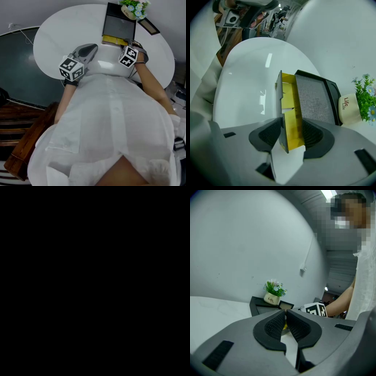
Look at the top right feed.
Can you estimate how far the white bench at (245, 84) is from the surface at (317, 89)? Report lengths in centimeters.
25.0 cm.
Depth estimate for the white bench at (245, 84), please. Report lengths in centimeters.
17.5 cm.
I'd like to know which is nearer the camera: the drawer at (291, 109) or the surface at (307, 64).
The drawer at (291, 109).
Which is the far one, the surface at (329, 70) or the small black dressing table at (315, 98)?
The surface at (329, 70).
Say how far the small black dressing table at (315, 98) is from the surface at (307, 64). Report lengths in centimeters.
29.5 cm.
Find the distance between the surface at (317, 89) and the camera. Report lengths in centimeters.
17.0 cm.
Camera distance of the surface at (330, 103)? Report lengths in centimeters.
16.3 cm.
Is the camera more than 9 cm away from the surface at (333, 107)? (Y/N)
Y.
